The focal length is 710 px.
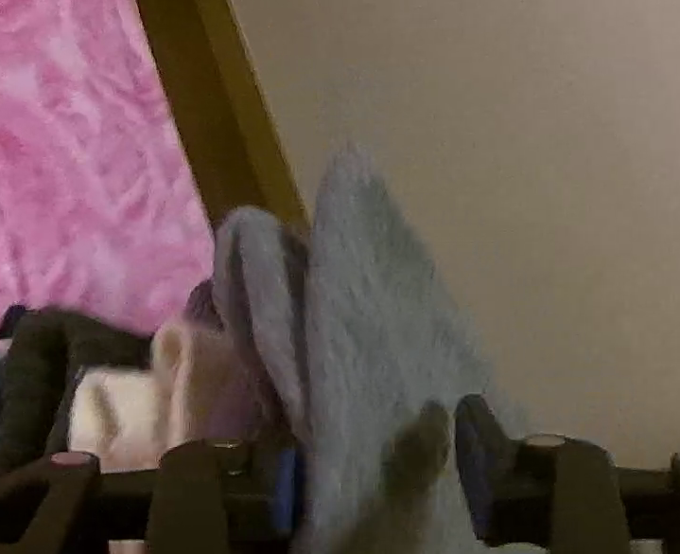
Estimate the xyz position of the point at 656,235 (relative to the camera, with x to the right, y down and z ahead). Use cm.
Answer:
(51.2, -6.4, 106.6)

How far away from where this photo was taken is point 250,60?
1.341 meters

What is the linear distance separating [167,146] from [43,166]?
0.098m

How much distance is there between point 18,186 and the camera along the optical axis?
32.6 cm

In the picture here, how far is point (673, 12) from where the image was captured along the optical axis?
3.107ft

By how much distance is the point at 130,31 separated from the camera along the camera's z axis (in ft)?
1.380

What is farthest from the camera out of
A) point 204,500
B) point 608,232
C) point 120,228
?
point 608,232

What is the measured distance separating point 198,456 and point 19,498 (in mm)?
26

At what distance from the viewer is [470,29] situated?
3.670 feet

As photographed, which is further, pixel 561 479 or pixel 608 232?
pixel 608 232

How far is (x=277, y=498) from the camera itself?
93 mm

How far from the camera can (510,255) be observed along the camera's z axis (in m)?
1.199

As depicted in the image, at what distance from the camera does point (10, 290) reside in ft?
1.018

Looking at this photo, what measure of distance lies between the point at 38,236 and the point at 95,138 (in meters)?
0.073

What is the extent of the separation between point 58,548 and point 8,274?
27.4 cm

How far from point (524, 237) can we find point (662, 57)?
38.4 cm

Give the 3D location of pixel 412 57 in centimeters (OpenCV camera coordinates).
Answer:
(12.4, -38.0, 118.2)

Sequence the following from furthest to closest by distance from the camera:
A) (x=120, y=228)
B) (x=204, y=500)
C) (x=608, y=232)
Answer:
(x=608, y=232) → (x=120, y=228) → (x=204, y=500)

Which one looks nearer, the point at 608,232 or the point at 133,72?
the point at 133,72

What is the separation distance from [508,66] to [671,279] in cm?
44.5

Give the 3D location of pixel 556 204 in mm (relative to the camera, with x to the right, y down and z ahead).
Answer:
(359, -120, 1135)

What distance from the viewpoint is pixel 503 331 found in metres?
1.247
